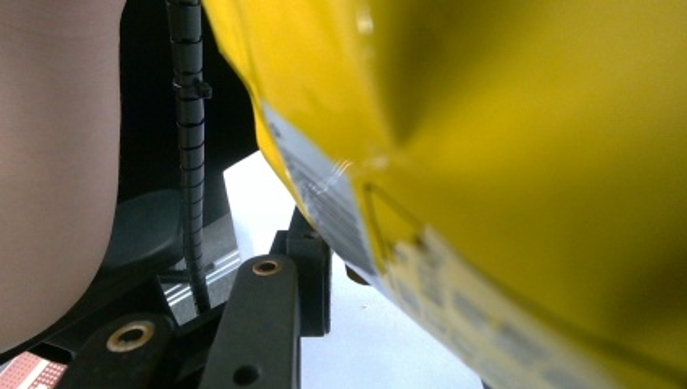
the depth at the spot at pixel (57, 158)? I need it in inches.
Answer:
5.5 inches
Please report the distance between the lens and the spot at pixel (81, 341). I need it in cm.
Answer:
26.9 centimetres
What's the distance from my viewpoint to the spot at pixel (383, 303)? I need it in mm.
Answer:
217 millimetres
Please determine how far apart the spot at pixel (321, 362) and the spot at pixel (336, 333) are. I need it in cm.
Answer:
1.8 centimetres
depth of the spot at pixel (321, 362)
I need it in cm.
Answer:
20.7 centimetres
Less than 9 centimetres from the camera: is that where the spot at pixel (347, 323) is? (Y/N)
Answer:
N
